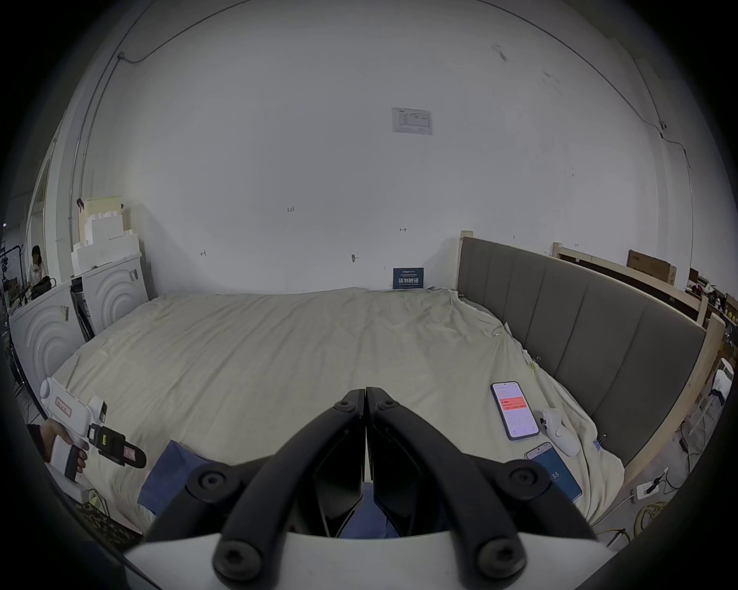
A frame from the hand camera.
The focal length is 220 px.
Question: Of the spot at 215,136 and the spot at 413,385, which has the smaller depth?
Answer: The spot at 413,385

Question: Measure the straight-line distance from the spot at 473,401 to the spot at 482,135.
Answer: Around 1379mm

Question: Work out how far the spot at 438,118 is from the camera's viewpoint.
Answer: Around 928mm

